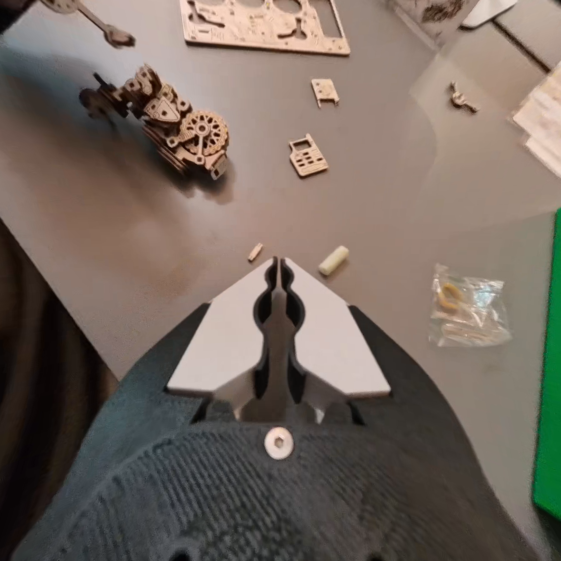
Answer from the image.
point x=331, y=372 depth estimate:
7 centimetres
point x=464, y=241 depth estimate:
21 centimetres
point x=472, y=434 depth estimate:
16 centimetres
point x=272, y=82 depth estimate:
22 centimetres
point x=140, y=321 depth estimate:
15 centimetres
